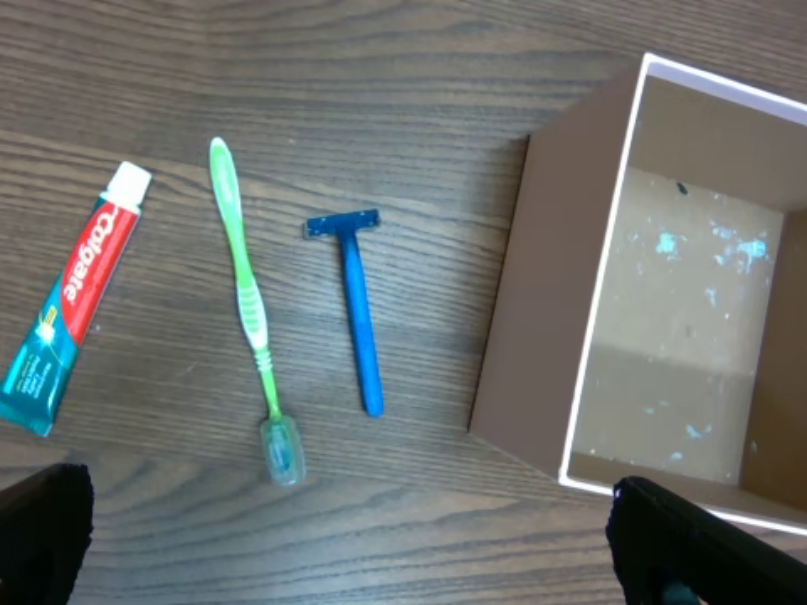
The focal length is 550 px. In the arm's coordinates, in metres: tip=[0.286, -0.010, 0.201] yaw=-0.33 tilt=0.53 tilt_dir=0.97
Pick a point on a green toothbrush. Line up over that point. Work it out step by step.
Green toothbrush: at (281, 437)
Going straight down, the gripper lands at: (285, 385)
Offset right in the picture ≈ -0.003 m
Offset up in the picture ≈ -0.025 m
Picture right, in the arm's axes = (cos(yaw), sin(yaw)) = (cos(-0.33), sin(-0.33)) = (0.946, -0.324)
Picture up, in the arm's axes = (-sin(yaw), cos(yaw)) = (0.324, 0.946)
Move = offset right × picture right + offset up × picture up = -0.003 × (0.946, -0.324) + (-0.025) × (0.324, 0.946) = (-0.011, -0.023) m
Target = tip + move = (0.286, -0.010) + (-0.011, -0.023) = (0.275, -0.033) m
Distance to move = √((-0.011)² + (-0.023)²) = 0.025 m
Lined up before the move (within 0.02 m)? 0.025 ≥ 0.02, so no
